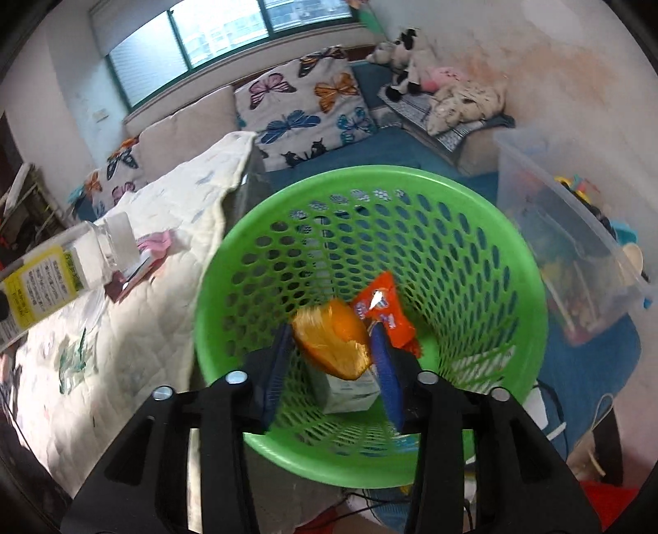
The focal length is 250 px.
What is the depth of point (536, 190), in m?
0.325
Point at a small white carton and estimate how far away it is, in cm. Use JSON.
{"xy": [350, 390], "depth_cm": 26.5}
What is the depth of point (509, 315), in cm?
16.2
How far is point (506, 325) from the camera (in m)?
0.162
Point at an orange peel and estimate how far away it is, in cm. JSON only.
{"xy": [333, 341], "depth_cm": 12.4}
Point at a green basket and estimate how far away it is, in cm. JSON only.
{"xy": [514, 255], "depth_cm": 16.2}
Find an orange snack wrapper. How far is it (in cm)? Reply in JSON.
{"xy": [387, 312], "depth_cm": 32.8}
